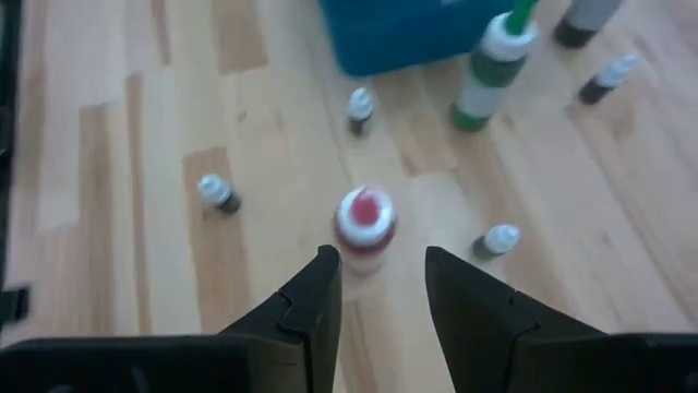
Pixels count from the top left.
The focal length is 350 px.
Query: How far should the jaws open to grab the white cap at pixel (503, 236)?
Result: ~0.9 inches.
